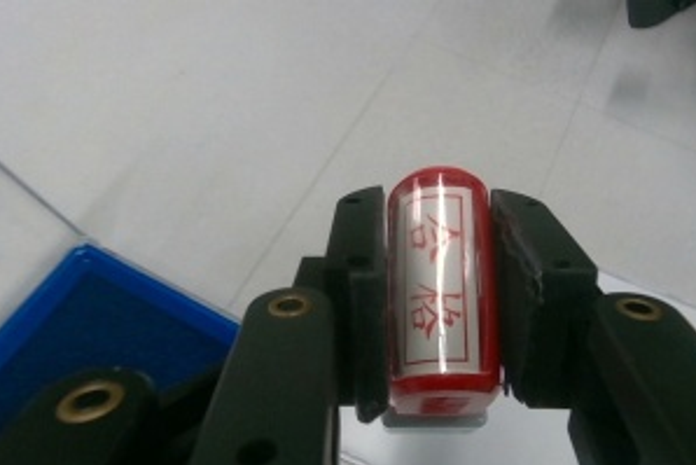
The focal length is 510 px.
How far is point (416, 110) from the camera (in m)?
0.246
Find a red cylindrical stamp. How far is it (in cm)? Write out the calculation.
Location: (440, 260)
Endpoints: (443, 169), (443, 414)
Span in pixels = 414 - 169 = 245 px
Actual span ≈ 5.1 cm
Depth = focal length · actual span / span in pixels = 510 · 5.1 / 245 = 10.6 cm
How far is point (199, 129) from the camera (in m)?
0.229
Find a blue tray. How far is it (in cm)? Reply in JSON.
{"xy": [101, 318], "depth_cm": 17.1}
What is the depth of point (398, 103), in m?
0.247
